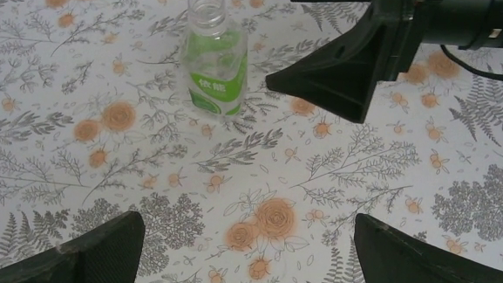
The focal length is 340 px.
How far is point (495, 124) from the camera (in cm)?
40.4
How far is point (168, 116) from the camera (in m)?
0.408
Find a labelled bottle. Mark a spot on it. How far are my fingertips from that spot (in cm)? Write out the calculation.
Where the fingertips would meet: pixel (247, 219), depth ~ 14.9 cm
Labelled bottle: pixel (215, 40), depth ~ 28.1 cm
Forward = object depth - fingertip depth = 28.1 - 14.9 = 13.2 cm
Right of the fingertips ~ -2.5 cm
Down from the fingertips ~ -13.1 cm
Total distance = sqrt(forward**2 + right**2 + down**2) = sqrt(13.2**2 + (-2.5)**2 + (-13.1)**2) = 18.8 cm
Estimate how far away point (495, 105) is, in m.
0.411
